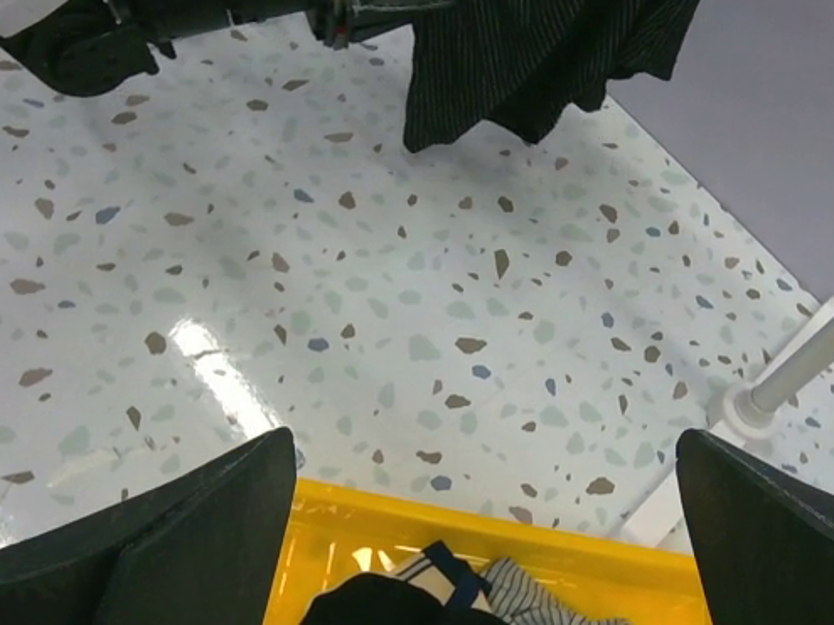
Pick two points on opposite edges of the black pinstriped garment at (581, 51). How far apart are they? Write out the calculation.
Actual size ≈ 20.6 cm
Edges: (415, 51), (678, 51)
Size in pixels = 678 - 415 = 263 px
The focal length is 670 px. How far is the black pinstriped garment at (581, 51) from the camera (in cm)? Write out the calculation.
Depth = focal length × actual size / size in pixels = 670 × 20.6 / 263 = 52.5 cm
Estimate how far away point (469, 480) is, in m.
0.504
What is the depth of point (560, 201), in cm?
64.9
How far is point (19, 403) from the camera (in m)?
0.448
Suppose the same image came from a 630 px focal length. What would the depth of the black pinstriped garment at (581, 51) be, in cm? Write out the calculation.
Depth = focal length × actual size / size in pixels = 630 × 20.6 / 263 = 49.3 cm
